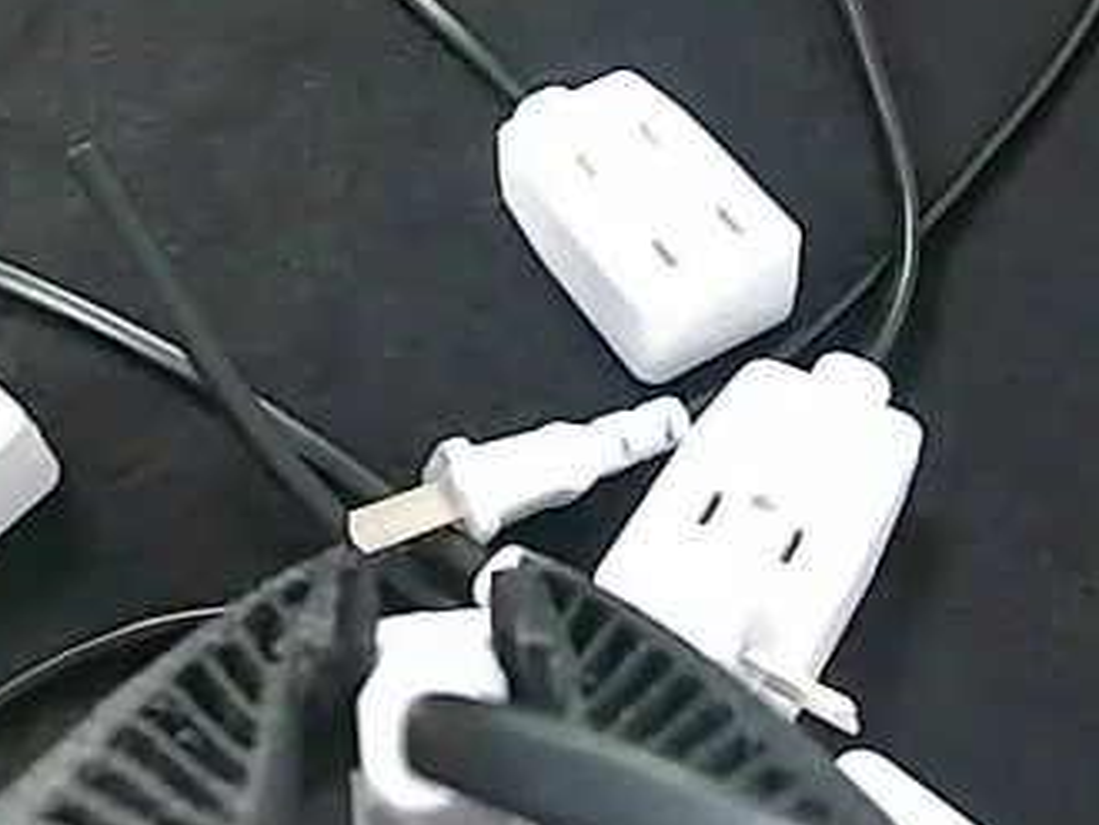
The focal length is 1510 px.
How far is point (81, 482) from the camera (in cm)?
23.2
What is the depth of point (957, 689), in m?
0.21
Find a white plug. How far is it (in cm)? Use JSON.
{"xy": [659, 235], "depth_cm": 22.8}
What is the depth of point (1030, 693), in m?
0.21
